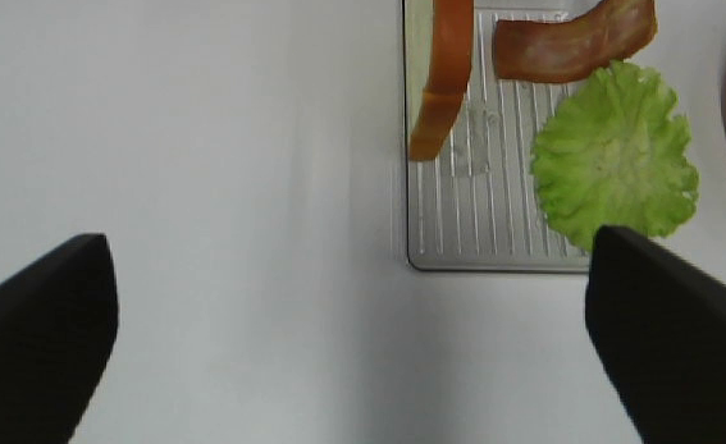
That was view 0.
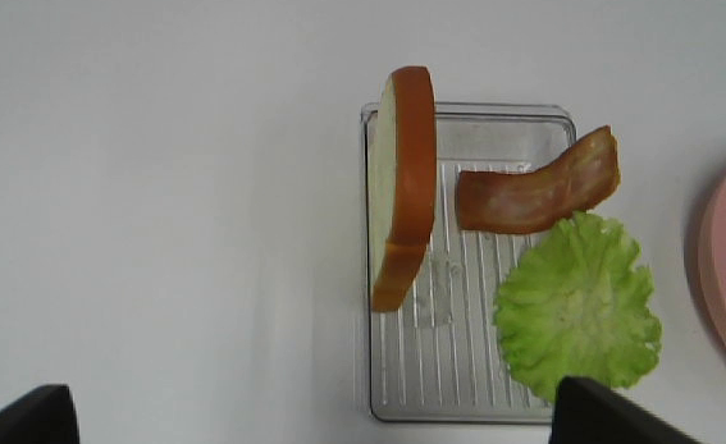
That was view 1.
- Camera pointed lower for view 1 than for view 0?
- no
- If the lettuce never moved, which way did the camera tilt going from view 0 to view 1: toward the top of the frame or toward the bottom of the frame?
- toward the top of the frame
